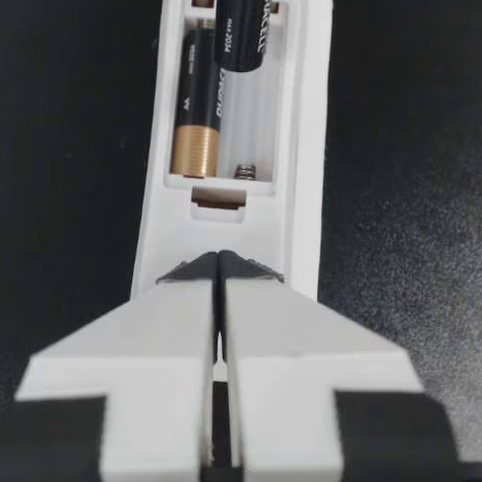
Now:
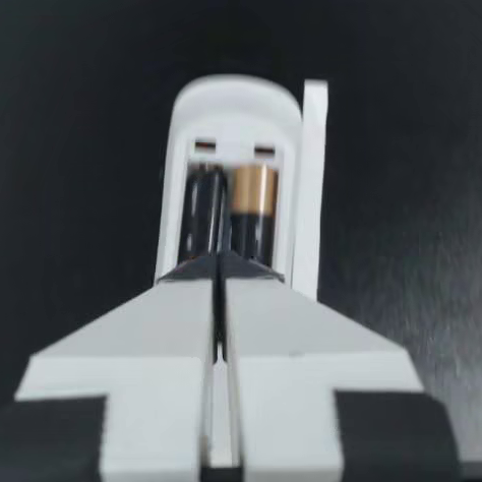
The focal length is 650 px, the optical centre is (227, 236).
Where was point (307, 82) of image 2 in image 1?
out of view
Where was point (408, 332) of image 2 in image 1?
[422, 206]
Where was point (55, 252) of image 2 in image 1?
[44, 127]
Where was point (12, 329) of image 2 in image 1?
[0, 208]
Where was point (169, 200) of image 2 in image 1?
[164, 61]
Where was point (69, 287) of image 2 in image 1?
[60, 163]
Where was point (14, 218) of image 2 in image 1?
out of view
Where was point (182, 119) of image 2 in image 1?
out of view
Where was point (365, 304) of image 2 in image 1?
[376, 178]
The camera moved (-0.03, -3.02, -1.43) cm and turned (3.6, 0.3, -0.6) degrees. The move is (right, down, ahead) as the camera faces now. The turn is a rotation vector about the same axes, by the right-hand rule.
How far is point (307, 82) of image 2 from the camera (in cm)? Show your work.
In image 1: out of view, so can't triangulate
Estimated depth ≈ 25.4 cm
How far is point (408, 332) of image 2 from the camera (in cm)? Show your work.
In image 1: (422, 206)
Lens distortion: small
Corrected for the turn = (422, 206) rotated by (-3.6, -0.3, 0.6) degrees = (418, 249)
Disparity in y = 249 − 332 = -83 px
Pixels from centre = 249 − 236 = 13 px
Depth = (focal length × move down − pixels from centre × move ahead) / disparity = (650 × (-3.02) − 13 × (-1.43)) / (-83) = (-1963 − (-18.59)) / (-83) = -1944.41 / (-83) = 23.4 cm
